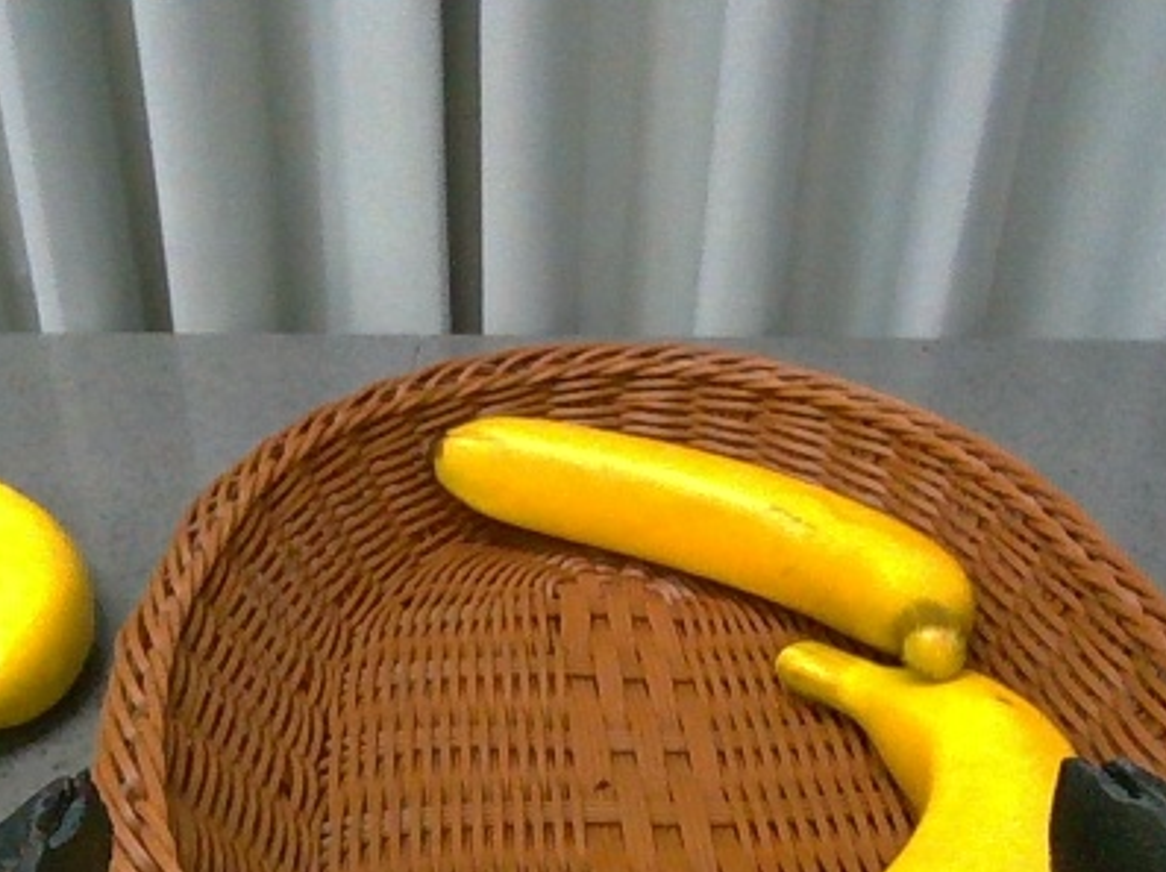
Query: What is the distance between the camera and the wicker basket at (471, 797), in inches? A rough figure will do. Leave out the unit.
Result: 12
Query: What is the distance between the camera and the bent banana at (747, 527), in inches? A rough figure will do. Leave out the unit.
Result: 14
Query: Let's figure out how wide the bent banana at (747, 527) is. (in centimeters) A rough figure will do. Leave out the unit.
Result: 4
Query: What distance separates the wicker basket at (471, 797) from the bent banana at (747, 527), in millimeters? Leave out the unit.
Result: 126
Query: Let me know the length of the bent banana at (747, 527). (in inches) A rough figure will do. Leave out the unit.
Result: 7
